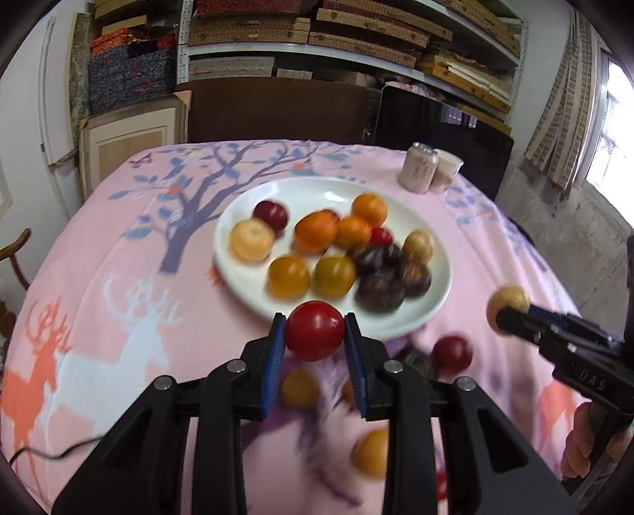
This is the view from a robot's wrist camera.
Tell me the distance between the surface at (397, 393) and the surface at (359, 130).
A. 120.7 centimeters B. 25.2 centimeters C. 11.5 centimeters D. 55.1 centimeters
A. 120.7 centimeters
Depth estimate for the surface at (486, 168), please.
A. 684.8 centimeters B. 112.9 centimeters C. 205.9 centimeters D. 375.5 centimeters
B. 112.9 centimeters
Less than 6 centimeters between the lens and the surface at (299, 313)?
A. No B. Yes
A. No
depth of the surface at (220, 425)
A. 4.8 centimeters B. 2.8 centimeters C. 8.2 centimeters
A. 4.8 centimeters
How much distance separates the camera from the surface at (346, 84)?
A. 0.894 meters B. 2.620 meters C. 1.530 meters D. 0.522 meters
A. 0.894 meters
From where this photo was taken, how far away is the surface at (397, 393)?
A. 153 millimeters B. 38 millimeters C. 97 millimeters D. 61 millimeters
D. 61 millimeters
